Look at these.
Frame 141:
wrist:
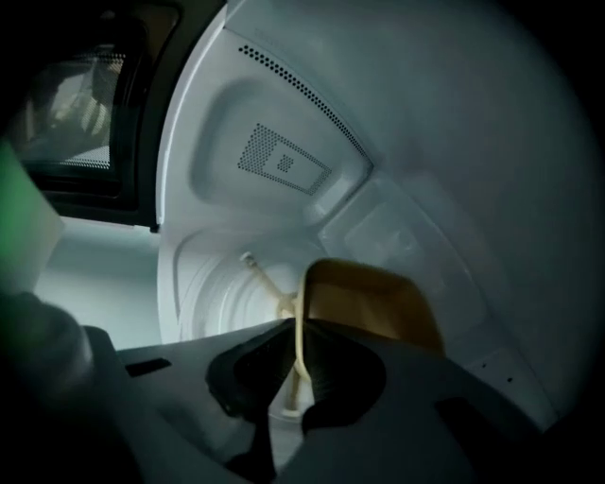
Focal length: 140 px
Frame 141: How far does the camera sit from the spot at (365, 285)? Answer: 0.16 m.
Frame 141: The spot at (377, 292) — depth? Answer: 0.16 m.
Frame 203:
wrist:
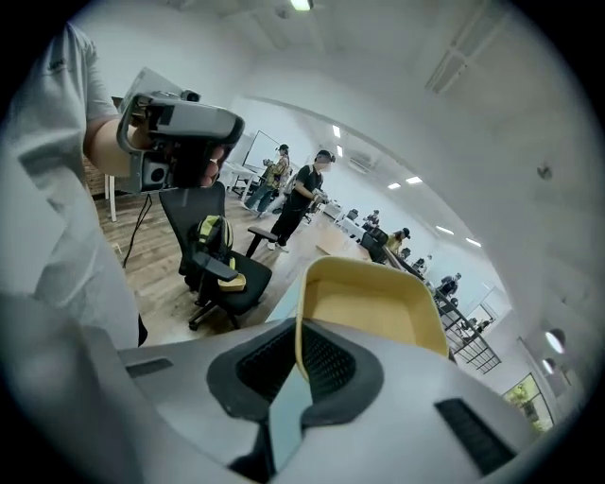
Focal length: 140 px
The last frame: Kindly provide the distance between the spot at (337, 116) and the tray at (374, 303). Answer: 2.30 m.
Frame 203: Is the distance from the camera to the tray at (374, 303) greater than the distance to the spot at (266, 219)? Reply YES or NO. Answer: NO.
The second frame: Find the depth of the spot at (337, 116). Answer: 1.50 m.
